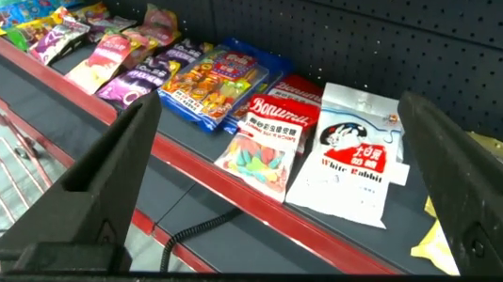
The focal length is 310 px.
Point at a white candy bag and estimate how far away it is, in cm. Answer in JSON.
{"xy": [350, 168], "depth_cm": 45.6}
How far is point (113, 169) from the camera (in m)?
0.086
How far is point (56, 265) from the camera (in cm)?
6.1
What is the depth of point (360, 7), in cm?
51.8
